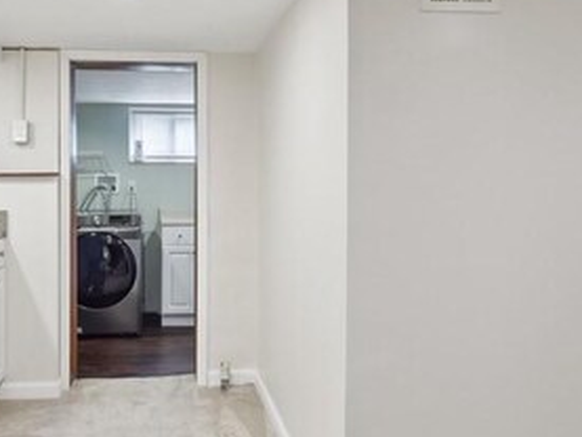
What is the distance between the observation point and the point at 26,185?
3.44m

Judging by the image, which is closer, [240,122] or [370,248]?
[370,248]

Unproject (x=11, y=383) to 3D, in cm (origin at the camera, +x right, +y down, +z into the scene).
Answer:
(-162, 95, 347)

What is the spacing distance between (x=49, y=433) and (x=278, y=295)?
1.31 meters

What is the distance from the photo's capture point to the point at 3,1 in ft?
8.17

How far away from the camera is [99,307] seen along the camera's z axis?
4875mm

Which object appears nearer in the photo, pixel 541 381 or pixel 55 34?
pixel 541 381

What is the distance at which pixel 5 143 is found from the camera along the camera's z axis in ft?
11.4

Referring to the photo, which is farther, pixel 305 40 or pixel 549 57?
pixel 305 40

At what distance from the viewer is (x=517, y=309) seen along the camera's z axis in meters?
2.12

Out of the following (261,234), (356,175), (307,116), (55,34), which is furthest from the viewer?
(261,234)

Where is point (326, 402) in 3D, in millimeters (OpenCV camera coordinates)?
(111, 633, 2228)

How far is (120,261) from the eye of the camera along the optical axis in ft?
16.2

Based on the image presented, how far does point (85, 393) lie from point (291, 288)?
158cm

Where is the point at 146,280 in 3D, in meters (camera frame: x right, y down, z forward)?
(-1.34, 0.56, 5.60)

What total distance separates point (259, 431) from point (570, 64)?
7.05ft

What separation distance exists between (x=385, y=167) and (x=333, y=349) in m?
0.64

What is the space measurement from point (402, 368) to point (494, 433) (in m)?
0.38

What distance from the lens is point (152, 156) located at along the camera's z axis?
582 centimetres

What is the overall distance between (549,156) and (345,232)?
2.36ft

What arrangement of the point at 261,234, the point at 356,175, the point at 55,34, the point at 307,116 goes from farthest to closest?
the point at 261,234 > the point at 55,34 > the point at 307,116 > the point at 356,175

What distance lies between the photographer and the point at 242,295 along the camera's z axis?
12.6 feet

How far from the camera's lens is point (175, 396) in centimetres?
359
